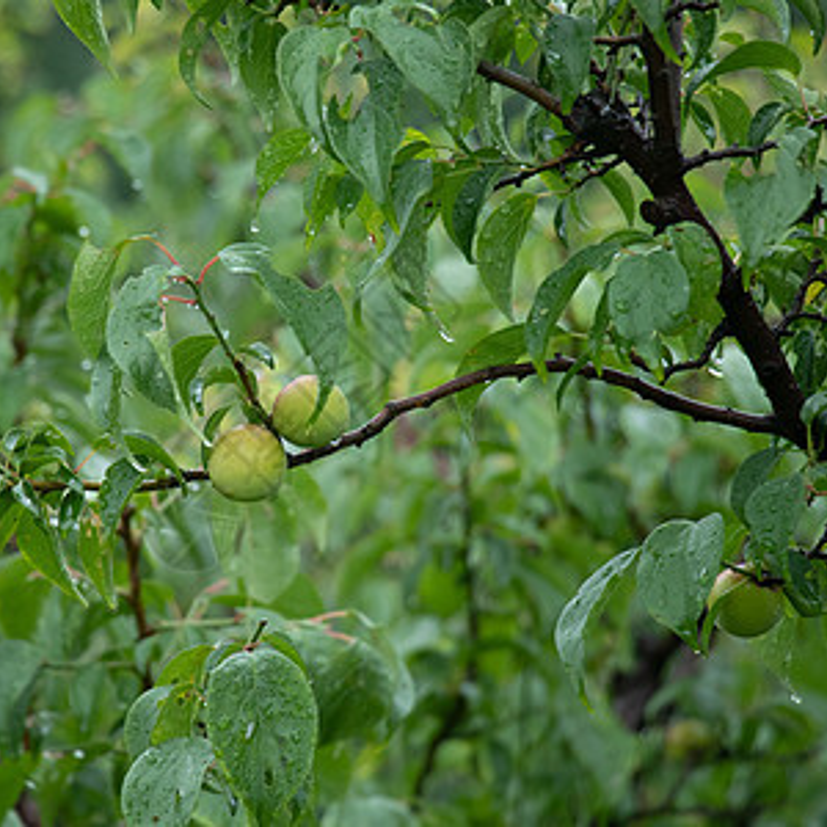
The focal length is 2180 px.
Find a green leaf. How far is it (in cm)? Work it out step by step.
Pixel: (588, 613)
Edges: (566, 671), (627, 549)
Span in the image = √((627 - 566)² + (671 - 549)²) = 136 px
Actual span ≈ 7.0 cm
Depth = focal length · actual span / span in the image = 2180 · 7.0 / 136 = 112.2 cm
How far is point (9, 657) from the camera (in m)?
1.426
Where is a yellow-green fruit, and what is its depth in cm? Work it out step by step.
Pixel: (246, 464)
Edges: (210, 472), (285, 453)
Span in the image = √((285 - 210)² + (472 - 453)²) = 77 px
Actual span ≈ 4.0 cm
Depth = focal length · actual span / span in the image = 2180 · 4.0 / 77 = 113.2 cm
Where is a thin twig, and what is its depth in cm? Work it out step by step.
Pixel: (467, 384)
Edges: (31, 483), (776, 417)
Span in the image = √((776 - 31)² + (483 - 417)²) = 748 px
Actual span ≈ 39.2 cm
Depth = focal length · actual span / span in the image = 2180 · 39.2 / 748 = 114.2 cm
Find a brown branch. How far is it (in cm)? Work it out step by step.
Pixel: (726, 152)
Edges: (685, 164), (776, 144)
Span in the image = √((776 - 685)² + (164 - 144)²) = 93 px
Actual span ≈ 4.7 cm
Depth = focal length · actual span / span in the image = 2180 · 4.7 / 93 = 110.2 cm
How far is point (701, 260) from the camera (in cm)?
105.8
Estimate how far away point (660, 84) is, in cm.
109.5
